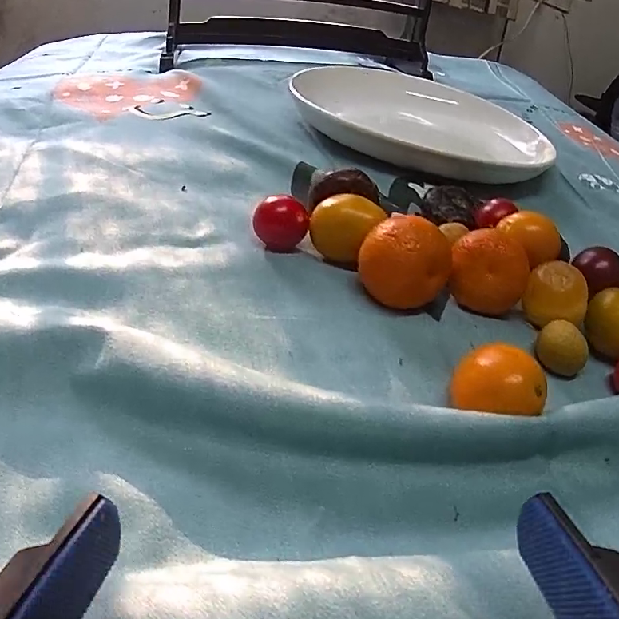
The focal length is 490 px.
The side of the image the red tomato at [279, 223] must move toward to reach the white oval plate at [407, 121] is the right.
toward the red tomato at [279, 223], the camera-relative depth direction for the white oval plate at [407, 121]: closer
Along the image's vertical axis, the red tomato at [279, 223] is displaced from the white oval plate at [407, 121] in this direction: down.
